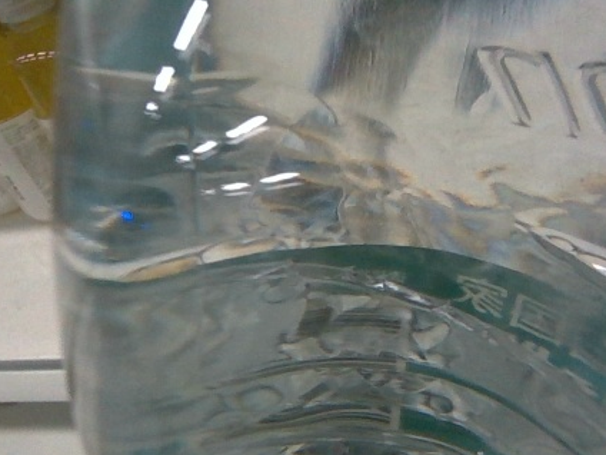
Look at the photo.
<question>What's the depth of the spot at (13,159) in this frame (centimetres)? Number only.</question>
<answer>45.5</answer>
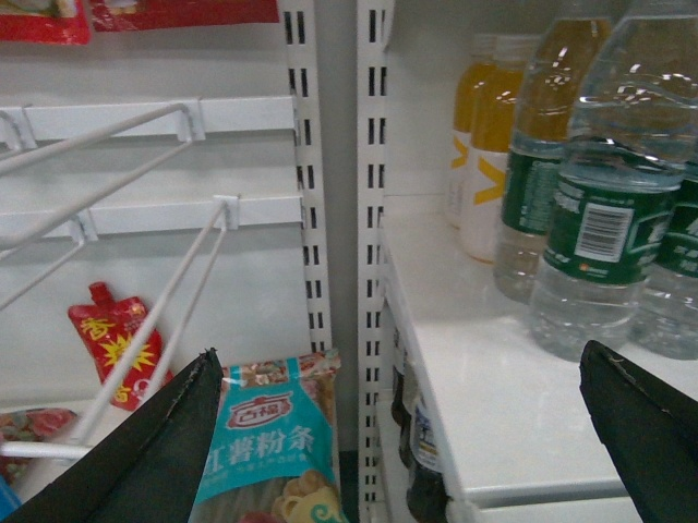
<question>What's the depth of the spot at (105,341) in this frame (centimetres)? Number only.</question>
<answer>52.5</answer>
